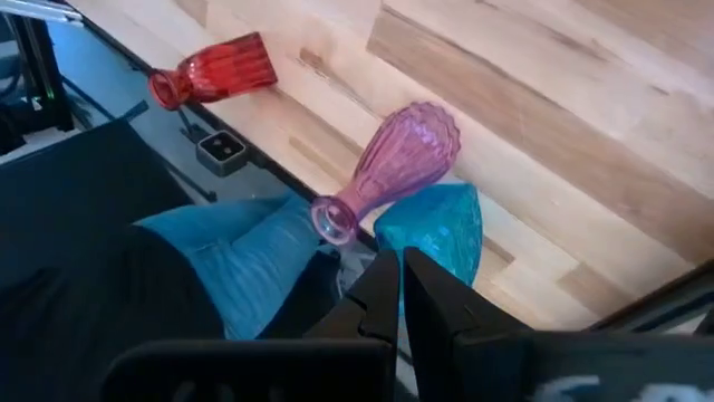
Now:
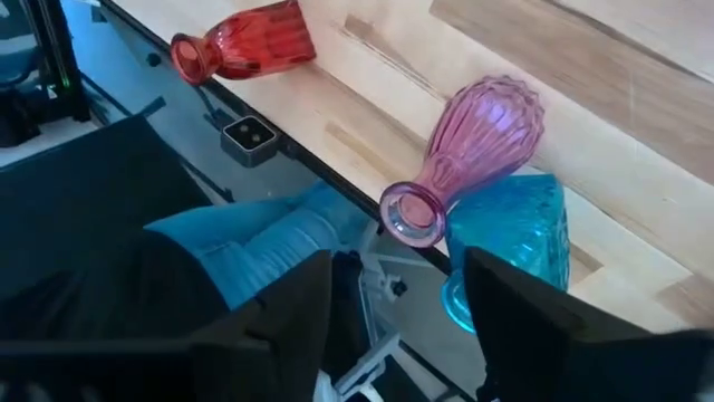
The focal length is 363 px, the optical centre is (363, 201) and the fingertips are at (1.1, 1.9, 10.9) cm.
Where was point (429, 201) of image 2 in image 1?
[345, 212]
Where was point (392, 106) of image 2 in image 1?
[342, 124]
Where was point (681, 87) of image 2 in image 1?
[554, 116]
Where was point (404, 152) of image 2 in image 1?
[354, 163]
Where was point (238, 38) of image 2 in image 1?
[207, 68]
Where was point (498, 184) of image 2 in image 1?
[423, 192]
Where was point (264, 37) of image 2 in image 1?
[231, 66]
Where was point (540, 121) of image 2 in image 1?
[456, 139]
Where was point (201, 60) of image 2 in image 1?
[174, 90]
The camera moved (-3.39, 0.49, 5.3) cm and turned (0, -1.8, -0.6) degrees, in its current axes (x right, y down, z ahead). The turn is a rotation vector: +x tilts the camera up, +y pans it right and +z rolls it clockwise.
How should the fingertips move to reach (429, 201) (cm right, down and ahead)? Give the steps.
In image 1: (345, 212)
Lens distortion: small
With the camera's turn undone = (345, 212) rotated by (0, 1.8, 0.6) degrees = (356, 212)
Shift in x = 356 − 429 = -73 px
Pixels from centre = 356 − 363 = -7 px
Depth = (focal length × move right − pixels from centre × move ahead) / shift = (363 × (-3.39) − (-7) × 5.3) / (-73) = (-1230.57 − (-37.1)) / (-73) = -1193.47 / (-73) = 16.3 cm
Right of the camera = (x − centre x) × depth / focal length = (429 − 363) × 16.3 / 363 = 3.0 cm
Down from the camera = (y − centre y) × depth / focal length = (201 − 201) × 16.3 / 363 = 0.0 cm
From the fingertips = (right, down, depth) − fingertips = (3.0, 0.0, 16.3) − (1.1, 1.9, 10.9) = (1.9, -1.9, 5.4) cm
Is that point where the fingertips would close? no
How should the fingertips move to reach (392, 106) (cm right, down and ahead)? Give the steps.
In image 1: (342, 124)
Lens distortion: small
With the camera's turn undone = (342, 124) rotated by (0, 1.8, 0.6) degrees = (354, 124)
Shift in x = 354 − 392 = -38 px
Pixels from centre = 354 − 363 = -9 px
Depth = (focal length × move right − pixels from centre × move ahead) / shift = (363 × (-3.39) − (-9) × 5.3) / (-38) = (-1230.57 − (-47.7)) / (-38) = -1182.87 / (-38) = 31.1 cm
Right of the camera = (x − centre x) × depth / focal length = (392 − 363) × 31.1 / 363 = 2.5 cm
Down from the camera = (y − centre y) × depth / focal length = (106 − 201) × 31.1 / 363 = -8.1 cm
From the fingertips = (right, down, depth) − fingertips = (2.5, -8.1, 31.1) − (1.1, 1.9, 10.9) = (1.4, -10.0, 20.2) cm
Is that point where the fingertips would close? no
